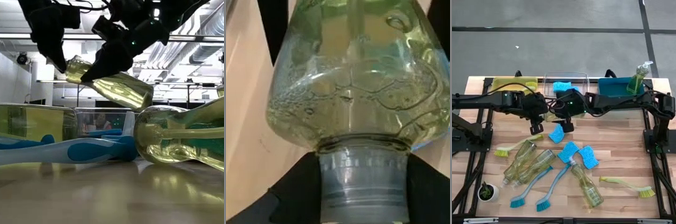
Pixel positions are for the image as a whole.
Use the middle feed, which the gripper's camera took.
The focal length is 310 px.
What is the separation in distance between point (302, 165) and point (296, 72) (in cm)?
2.8

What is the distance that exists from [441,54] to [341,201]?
0.06 m

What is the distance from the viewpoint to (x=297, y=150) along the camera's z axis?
27.9 cm

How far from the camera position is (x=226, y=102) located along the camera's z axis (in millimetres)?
291

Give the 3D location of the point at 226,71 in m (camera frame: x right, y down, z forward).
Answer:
(-0.108, -0.039, 0.295)

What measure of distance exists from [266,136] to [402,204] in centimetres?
21.3

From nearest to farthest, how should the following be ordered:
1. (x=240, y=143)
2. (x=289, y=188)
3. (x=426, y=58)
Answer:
(x=289, y=188) < (x=426, y=58) < (x=240, y=143)

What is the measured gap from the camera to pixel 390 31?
3.70 inches

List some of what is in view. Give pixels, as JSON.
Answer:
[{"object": "clear yellow-green soap bottle", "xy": [358, 85]}]

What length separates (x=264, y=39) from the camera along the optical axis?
0.976 feet

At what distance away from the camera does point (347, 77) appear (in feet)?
0.28

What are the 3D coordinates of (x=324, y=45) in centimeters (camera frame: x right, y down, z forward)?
(-0.4, -2.0, 9.4)

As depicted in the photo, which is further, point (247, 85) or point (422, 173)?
point (247, 85)

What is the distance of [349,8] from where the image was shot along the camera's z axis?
0.10 meters

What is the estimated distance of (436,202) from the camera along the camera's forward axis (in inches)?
2.84

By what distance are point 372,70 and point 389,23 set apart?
0.064 feet

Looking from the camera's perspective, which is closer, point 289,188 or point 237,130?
point 289,188

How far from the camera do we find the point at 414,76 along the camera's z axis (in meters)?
0.09
